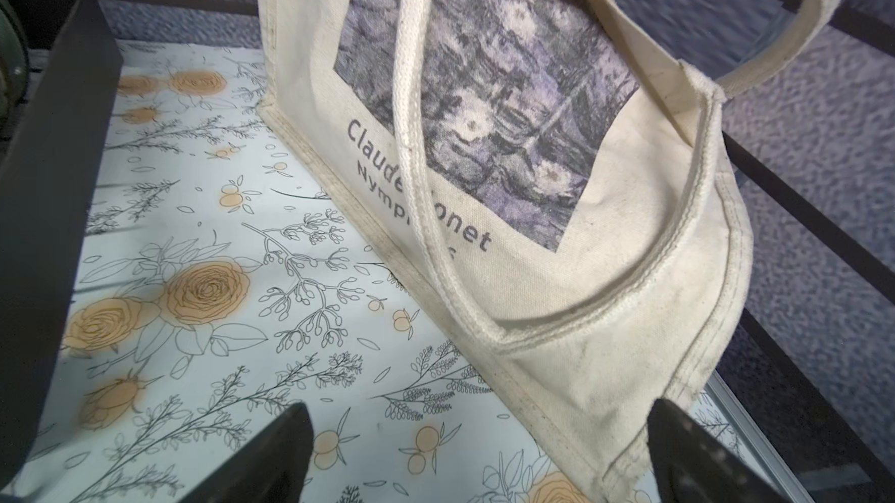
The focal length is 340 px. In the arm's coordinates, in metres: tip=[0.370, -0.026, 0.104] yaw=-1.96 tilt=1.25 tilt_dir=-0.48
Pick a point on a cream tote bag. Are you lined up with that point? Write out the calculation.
Cream tote bag: at (501, 130)
Going straight down, the gripper lands at: (430, 485)
Offset right in the image ~ 0.012 m
Offset up in the image ~ 0.143 m
Image right, in the arm's axes = (cos(yaw), sin(yaw)) = (cos(-1.96), sin(-1.96)) = (-0.379, -0.925)
Image up, in the arm's axes = (-sin(yaw), cos(yaw)) = (0.925, -0.379)
Move = offset right * image right + offset up * image up = 0.012 * (-0.379, -0.925) + 0.143 * (0.925, -0.379) = (0.128, -0.065) m
New position = tip + move = (0.370, -0.026) + (0.128, -0.065) = (0.498, -0.091) m
Distance to move = sqrt(0.128**2 + (-0.065)**2) = 0.144 m
Lined up (within 0.02 m)? 0.144 >= 0.02, so no
